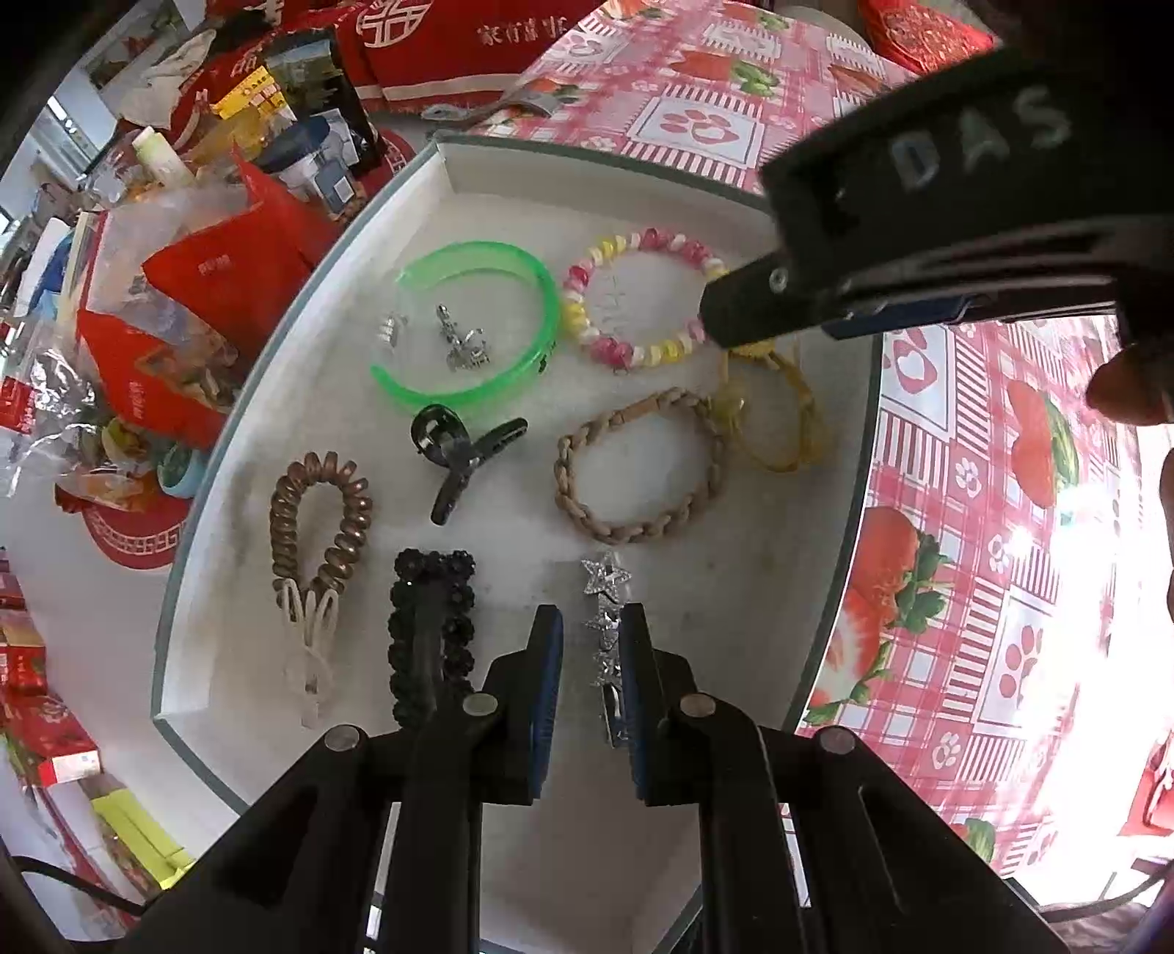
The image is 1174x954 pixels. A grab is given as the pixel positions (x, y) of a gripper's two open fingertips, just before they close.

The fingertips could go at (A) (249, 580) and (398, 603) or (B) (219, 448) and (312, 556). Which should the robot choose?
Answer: A

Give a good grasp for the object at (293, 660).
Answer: [[258, 570], [376, 618]]

